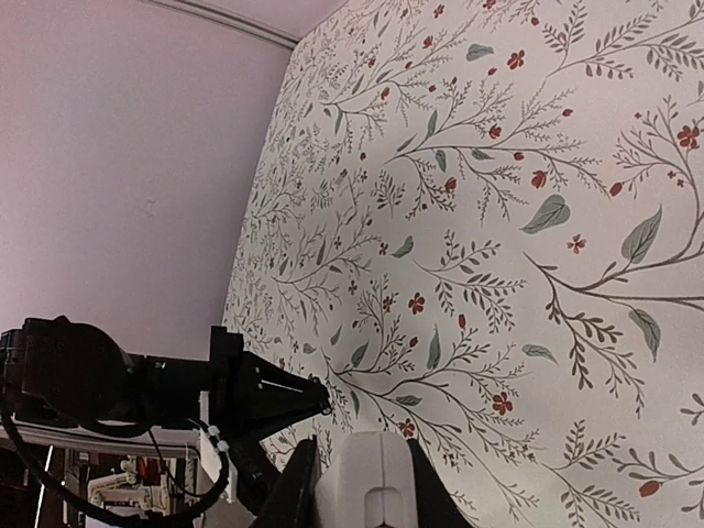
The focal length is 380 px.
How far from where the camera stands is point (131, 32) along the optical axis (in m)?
0.595

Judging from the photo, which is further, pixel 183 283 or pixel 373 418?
pixel 183 283

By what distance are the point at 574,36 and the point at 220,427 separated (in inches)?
14.74

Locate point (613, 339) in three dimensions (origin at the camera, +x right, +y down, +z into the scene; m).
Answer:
(0.129, 0.038, 0.154)

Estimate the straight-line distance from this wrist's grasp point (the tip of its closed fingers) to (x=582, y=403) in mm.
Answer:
136

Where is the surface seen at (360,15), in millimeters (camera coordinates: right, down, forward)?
(10, -367, 477)

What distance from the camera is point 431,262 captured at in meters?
0.277

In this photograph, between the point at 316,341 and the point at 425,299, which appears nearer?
the point at 425,299

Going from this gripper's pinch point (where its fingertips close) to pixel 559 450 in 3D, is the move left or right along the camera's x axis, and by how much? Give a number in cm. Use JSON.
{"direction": "right", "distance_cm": 10.9}

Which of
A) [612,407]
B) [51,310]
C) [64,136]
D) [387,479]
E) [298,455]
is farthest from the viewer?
[51,310]

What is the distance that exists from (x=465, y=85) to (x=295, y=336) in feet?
1.105

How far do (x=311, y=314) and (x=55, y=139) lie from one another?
65.2cm

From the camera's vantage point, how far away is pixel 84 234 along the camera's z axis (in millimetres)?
638

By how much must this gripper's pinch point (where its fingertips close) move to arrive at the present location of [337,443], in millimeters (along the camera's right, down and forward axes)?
(-17, 123, 243)

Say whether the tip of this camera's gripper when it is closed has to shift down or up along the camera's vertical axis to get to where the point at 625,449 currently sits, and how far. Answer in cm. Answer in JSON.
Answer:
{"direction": "down", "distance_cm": 3.8}

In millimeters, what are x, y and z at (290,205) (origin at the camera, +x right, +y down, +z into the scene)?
(-92, -84, 539)

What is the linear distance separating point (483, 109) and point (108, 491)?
1650 mm

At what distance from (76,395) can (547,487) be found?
0.884 feet

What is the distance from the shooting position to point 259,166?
73.5 centimetres

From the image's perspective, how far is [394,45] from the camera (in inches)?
14.92

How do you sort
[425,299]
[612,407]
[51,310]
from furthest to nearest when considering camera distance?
[51,310] > [425,299] > [612,407]

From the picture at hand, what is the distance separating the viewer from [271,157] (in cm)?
67.5

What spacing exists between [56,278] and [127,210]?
219 millimetres

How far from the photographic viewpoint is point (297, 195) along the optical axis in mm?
525

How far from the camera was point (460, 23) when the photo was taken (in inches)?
11.36

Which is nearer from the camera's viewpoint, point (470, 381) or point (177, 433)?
point (470, 381)

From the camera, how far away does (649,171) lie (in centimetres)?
14.7
